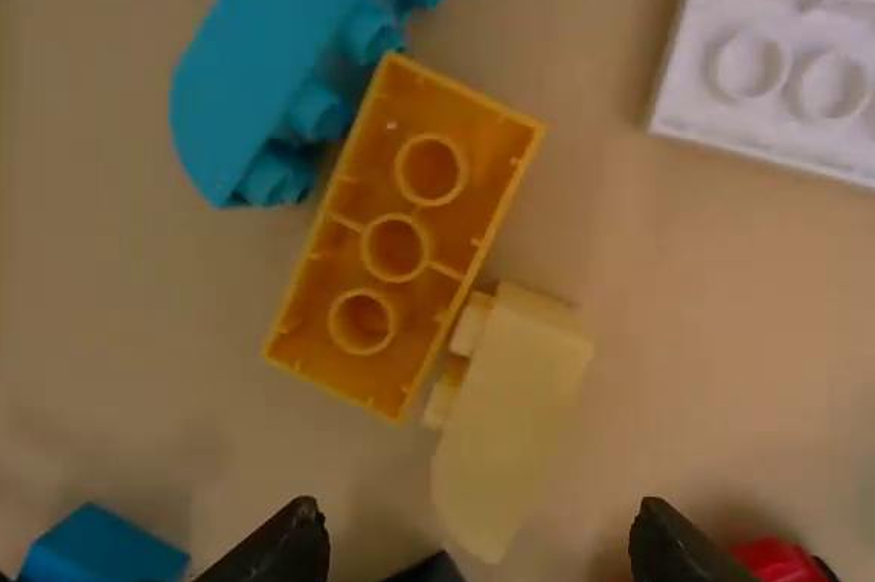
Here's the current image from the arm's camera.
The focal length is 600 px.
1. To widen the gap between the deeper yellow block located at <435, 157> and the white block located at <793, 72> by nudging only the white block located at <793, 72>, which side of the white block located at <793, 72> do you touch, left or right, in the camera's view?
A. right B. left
B.
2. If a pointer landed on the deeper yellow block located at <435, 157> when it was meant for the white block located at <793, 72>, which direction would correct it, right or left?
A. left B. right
B.
